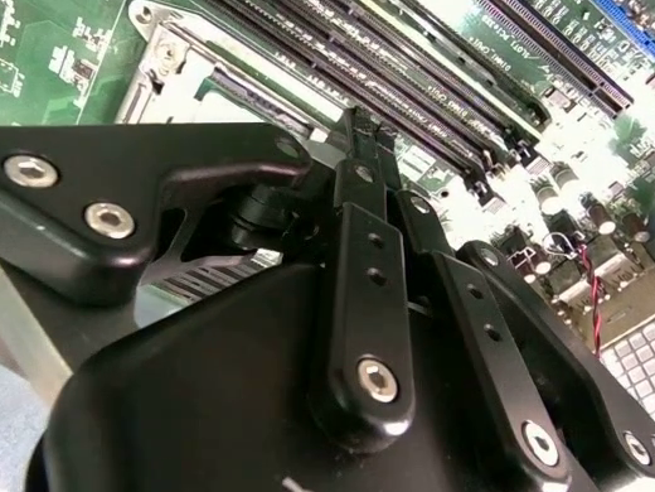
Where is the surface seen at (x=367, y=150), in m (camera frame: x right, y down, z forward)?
(0.012, -0.028, 0.147)

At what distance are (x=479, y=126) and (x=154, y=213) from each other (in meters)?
0.132

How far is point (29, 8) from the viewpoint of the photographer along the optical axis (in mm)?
160

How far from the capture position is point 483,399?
0.262 ft

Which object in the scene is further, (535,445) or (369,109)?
(369,109)

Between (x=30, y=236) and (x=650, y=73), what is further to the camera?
(x=650, y=73)

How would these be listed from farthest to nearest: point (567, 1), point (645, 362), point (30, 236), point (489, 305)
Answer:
point (645, 362), point (567, 1), point (489, 305), point (30, 236)

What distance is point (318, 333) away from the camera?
3.13 inches

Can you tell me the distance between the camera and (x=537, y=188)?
0.199 m

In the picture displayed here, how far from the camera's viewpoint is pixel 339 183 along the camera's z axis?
0.120 meters

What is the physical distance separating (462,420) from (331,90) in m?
0.125

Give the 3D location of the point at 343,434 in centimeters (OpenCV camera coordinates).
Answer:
(0.2, 2.5, 6.6)

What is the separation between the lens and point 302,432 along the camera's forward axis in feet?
0.215

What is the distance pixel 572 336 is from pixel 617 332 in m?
0.105

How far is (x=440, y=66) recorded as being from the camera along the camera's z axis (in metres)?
0.166

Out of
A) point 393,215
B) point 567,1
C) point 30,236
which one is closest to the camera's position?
point 30,236

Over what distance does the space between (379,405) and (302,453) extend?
1.2 centimetres

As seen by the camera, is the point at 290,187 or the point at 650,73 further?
the point at 650,73

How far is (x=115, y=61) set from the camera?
17.0 cm

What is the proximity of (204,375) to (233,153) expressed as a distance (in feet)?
0.185

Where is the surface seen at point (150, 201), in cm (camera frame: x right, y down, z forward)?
(-3.0, -0.7, 8.3)

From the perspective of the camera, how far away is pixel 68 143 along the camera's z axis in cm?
8.4

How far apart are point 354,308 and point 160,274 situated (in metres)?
0.043
